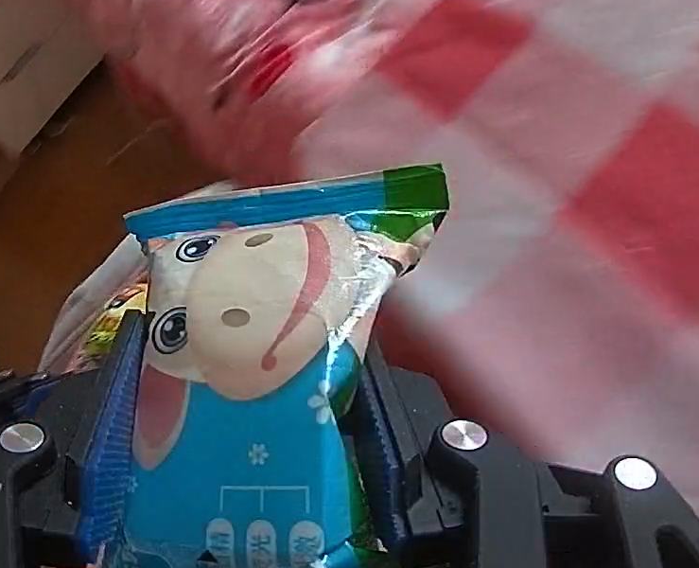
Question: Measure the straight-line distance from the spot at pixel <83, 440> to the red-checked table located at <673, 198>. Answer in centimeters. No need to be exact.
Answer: They're about 16 cm apart.

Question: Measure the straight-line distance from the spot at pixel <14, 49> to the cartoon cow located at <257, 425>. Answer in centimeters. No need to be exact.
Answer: They're about 182 cm apart.

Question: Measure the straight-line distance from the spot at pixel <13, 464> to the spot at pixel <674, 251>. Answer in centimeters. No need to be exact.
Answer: They're about 16 cm apart.

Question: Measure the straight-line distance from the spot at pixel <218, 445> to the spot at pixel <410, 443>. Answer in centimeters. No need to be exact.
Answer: They're about 3 cm apart.

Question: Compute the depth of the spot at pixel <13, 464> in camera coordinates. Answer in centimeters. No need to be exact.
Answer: About 7 cm.

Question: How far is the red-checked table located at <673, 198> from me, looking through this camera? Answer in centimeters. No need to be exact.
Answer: Its depth is about 16 cm.

